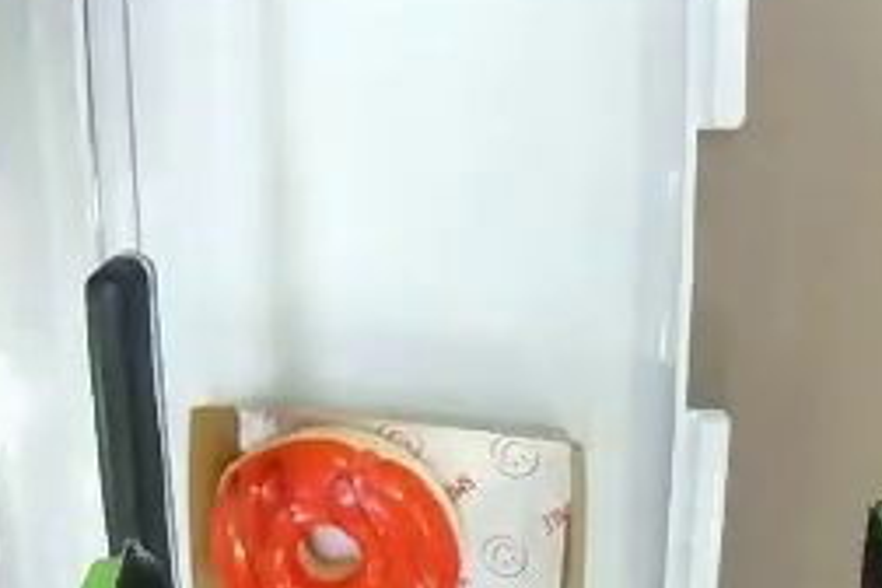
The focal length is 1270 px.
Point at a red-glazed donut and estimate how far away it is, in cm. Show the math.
Location: (320, 477)
Edges: (211, 544), (460, 544)
Span in the image = 460 - 211 = 249 px
Physical span ≈ 9.2 cm
Depth = focal length · physical span / span in the image = 1270 · 9.2 / 249 = 46.9 cm
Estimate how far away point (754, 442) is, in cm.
44.2
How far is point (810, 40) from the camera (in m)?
0.410
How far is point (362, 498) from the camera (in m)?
0.441
